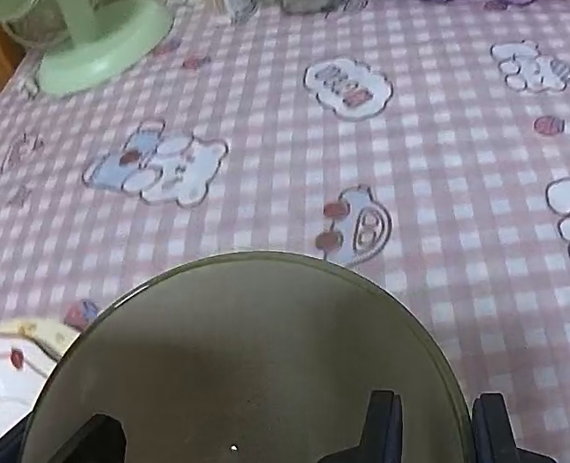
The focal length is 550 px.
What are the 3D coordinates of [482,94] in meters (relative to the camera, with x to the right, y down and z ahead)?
(0.151, -0.110, 0.400)

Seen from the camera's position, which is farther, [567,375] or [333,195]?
[333,195]

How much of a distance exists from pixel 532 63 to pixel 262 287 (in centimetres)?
37.1

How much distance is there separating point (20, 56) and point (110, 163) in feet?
1.349

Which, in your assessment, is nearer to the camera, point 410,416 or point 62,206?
point 410,416

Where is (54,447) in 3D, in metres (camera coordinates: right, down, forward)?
(-0.071, 0.059, 0.141)

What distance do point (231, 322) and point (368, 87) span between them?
0.316m

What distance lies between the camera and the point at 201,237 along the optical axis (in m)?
0.372

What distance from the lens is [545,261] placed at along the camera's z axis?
295 millimetres

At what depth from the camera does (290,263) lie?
0.151m

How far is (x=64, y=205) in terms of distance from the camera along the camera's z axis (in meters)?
0.437

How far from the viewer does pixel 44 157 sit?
1.601 feet

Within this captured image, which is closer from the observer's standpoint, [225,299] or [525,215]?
[225,299]

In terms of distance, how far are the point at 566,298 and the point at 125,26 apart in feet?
1.750

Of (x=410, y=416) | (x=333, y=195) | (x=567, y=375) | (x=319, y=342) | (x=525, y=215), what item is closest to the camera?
(x=410, y=416)

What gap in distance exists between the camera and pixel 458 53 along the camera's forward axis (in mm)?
442

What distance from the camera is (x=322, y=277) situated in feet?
0.480

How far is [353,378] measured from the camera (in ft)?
0.467

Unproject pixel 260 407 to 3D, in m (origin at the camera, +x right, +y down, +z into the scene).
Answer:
(-0.009, 0.054, 0.165)

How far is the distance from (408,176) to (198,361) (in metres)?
0.239

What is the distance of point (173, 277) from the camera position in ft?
0.535

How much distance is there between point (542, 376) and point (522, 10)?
1.261 ft

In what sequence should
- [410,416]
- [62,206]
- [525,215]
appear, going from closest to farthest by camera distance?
1. [410,416]
2. [525,215]
3. [62,206]
